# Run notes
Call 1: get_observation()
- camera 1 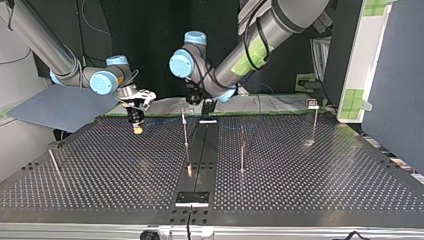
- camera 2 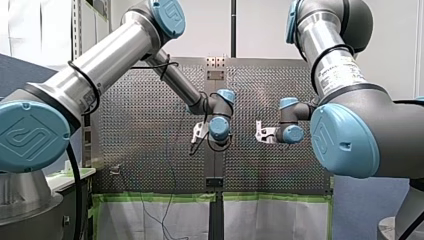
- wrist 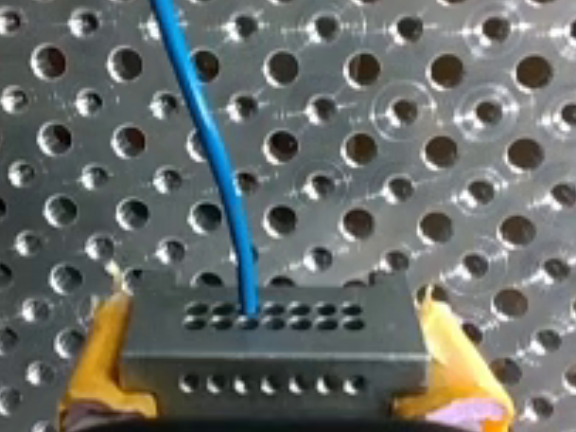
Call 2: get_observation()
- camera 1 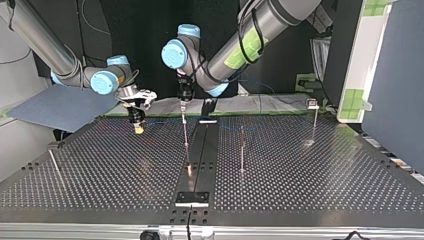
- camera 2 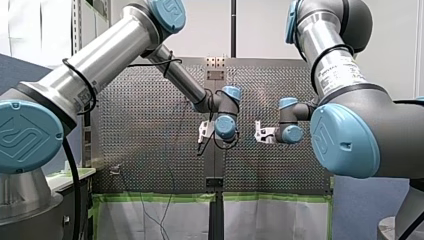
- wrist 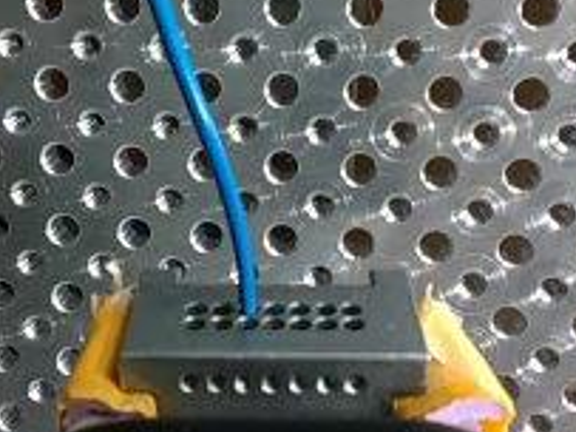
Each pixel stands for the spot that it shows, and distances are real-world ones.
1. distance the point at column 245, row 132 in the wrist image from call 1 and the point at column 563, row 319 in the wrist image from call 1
About 0.096 m apart.
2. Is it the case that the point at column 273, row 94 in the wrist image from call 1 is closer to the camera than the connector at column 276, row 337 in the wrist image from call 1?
No.
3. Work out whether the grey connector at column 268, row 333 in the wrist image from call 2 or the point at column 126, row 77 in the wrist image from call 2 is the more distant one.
The point at column 126, row 77 in the wrist image from call 2 sits farther back.
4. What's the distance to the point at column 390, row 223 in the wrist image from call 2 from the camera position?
I'd say 0.223 m.
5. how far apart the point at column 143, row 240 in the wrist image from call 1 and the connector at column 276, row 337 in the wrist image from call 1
Straight line: 0.122 m.
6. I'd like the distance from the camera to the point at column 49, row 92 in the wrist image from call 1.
I'd say 0.219 m.
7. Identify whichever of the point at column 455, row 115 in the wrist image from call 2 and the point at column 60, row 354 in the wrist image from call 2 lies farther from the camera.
The point at column 60, row 354 in the wrist image from call 2, it's more distant.
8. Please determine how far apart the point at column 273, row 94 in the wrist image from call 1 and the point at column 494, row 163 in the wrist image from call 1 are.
The distance is about 0.058 m.
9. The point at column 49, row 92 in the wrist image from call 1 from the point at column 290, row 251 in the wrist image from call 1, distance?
About 0.076 m apart.
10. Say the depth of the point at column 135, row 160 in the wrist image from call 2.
Around 0.231 m.
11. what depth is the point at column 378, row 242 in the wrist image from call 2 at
0.225 m, roughly.
